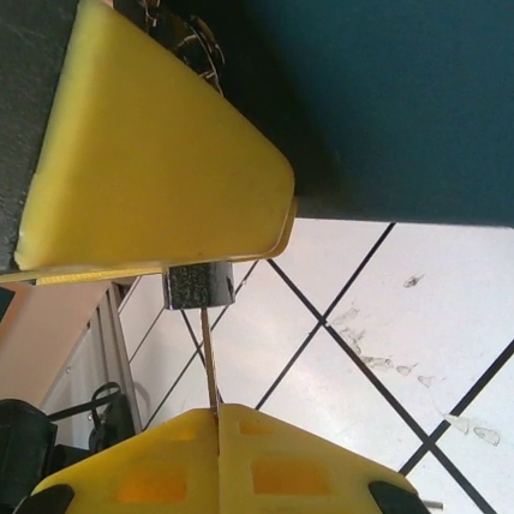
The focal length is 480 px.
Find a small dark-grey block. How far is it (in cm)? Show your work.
Position in the image: (197, 285)
Endpoints: (163, 290), (232, 282)
Size in pixels = √((232 - 163)² + (290 - 282)²) = 69 px
Actual size ≈ 1.2 cm
Depth = focal length · actual size / size in pixels = 480 · 1.2 / 69 = 8.3 cm
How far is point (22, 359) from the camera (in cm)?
69.0
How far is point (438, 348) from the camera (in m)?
0.22
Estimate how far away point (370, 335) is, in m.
0.26
